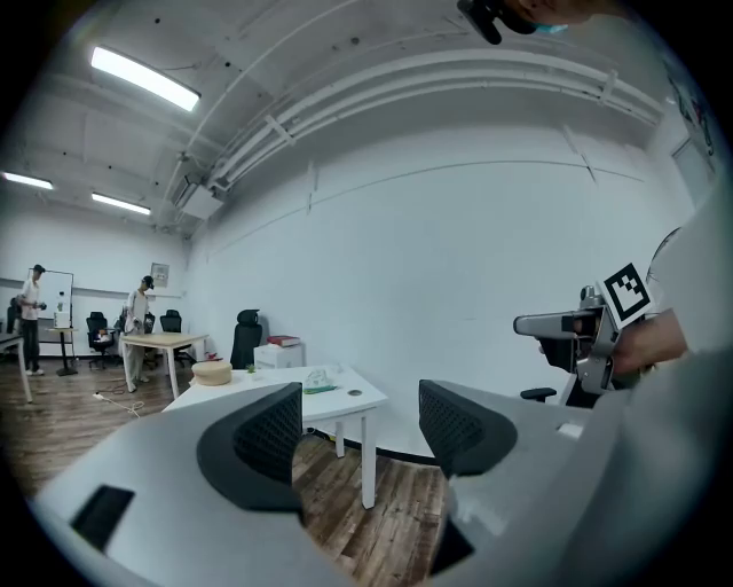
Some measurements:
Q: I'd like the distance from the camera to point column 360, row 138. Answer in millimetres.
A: 1397mm.
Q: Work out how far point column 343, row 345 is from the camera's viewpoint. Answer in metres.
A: 1.289m.
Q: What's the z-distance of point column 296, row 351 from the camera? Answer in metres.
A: 1.358m.
